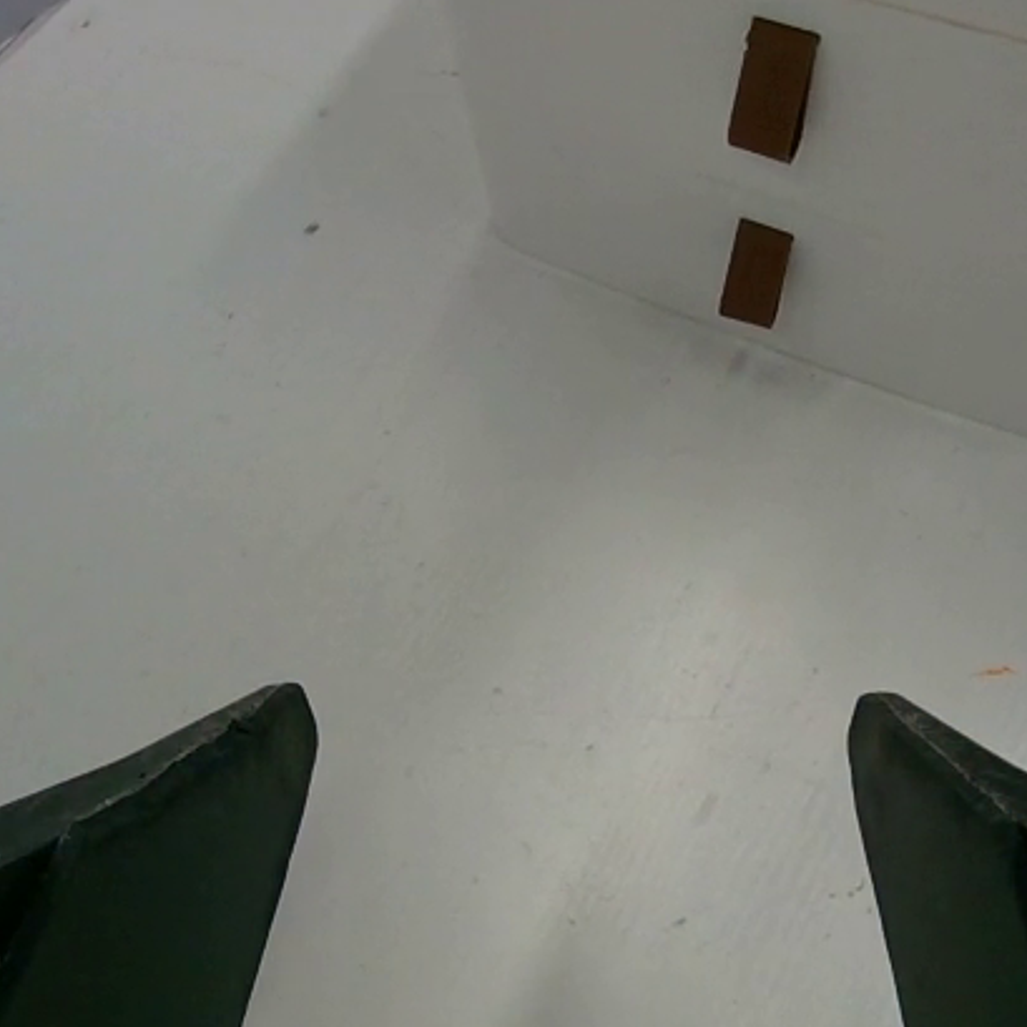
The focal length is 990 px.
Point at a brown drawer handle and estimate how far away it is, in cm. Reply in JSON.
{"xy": [777, 66], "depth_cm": 27.9}
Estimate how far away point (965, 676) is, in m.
0.337
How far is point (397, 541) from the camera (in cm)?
37.3
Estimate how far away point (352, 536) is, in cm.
37.5
